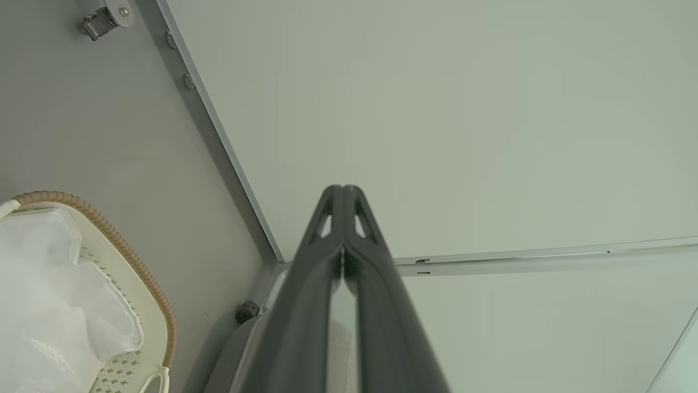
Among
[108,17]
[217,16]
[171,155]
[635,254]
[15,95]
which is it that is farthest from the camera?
[635,254]

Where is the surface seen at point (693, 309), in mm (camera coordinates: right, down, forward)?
(952, 313, 913)

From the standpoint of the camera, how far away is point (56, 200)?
0.313 m

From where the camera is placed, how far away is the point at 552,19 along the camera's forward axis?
0.527m

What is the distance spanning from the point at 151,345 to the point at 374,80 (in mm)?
567

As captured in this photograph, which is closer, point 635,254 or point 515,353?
point 635,254

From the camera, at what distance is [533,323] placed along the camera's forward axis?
1023 mm

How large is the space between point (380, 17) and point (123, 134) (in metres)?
0.502

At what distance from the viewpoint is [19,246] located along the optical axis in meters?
0.332

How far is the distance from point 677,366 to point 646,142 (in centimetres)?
95.5

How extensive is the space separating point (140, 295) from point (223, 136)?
1.350 feet

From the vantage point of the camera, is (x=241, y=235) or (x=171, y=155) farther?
(x=241, y=235)

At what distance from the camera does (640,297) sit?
2.970ft

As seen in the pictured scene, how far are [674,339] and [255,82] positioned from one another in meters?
1.390

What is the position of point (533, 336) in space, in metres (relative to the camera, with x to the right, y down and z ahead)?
(0.577, 0.438, 1.063)

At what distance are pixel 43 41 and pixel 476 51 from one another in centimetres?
68.6

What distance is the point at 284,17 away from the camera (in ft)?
1.870

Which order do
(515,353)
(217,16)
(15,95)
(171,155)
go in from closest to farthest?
(15,95), (217,16), (171,155), (515,353)

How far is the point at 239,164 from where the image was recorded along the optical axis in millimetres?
782

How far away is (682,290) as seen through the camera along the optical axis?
2.871ft

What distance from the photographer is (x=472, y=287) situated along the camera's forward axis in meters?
0.959

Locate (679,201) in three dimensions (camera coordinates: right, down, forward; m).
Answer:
(0.712, 0.011, 0.710)

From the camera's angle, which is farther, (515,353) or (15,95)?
(515,353)
